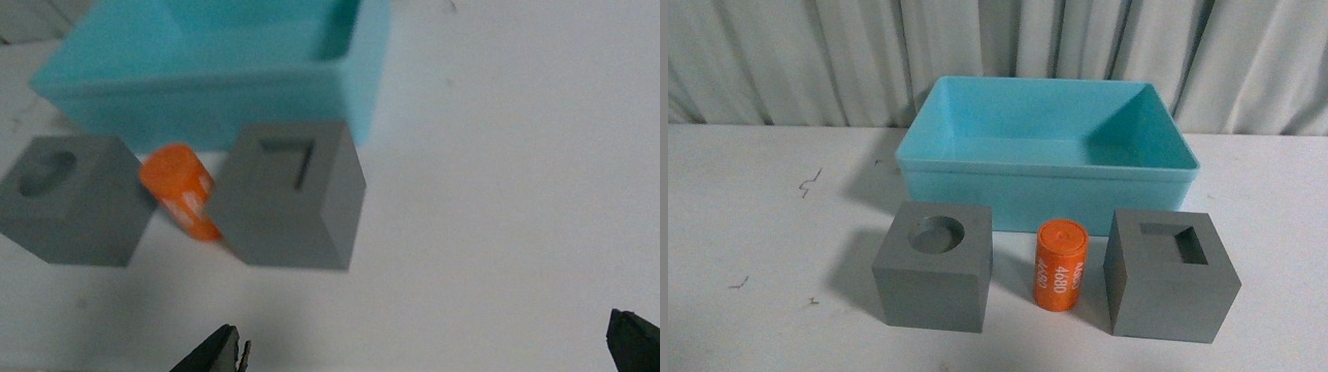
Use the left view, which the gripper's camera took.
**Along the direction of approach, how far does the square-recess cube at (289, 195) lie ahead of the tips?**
About 21.2 cm.

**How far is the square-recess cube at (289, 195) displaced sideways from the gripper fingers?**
6.4 cm to the left.

